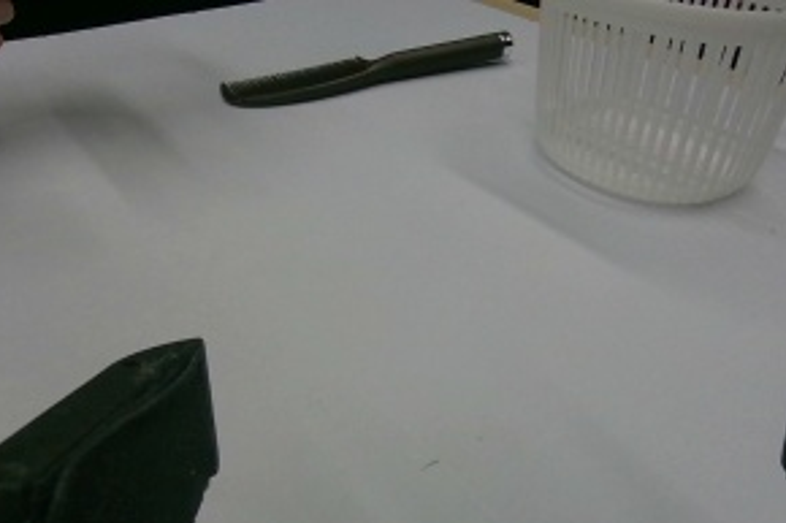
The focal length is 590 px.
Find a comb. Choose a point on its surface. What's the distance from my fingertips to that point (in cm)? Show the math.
Where the fingertips would meet: pixel (495, 359), depth: about 11.2 cm
Comb: pixel (361, 71), depth: about 42.8 cm
Forward = object depth - fingertip depth = 42.8 - 11.2 = 31.6 cm
Right of the fingertips: about -7.2 cm
Down from the fingertips: about -19.1 cm
Total distance = sqrt(forward^2 + right^2 + down^2) = sqrt(31.6^2 + (-7.2)^2 + (-19.1)^2) = 37.6 cm
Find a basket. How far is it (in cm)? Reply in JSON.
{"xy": [673, 93], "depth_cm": 27.2}
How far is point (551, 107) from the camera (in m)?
0.320
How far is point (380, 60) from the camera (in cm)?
43.8
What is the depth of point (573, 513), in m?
0.175
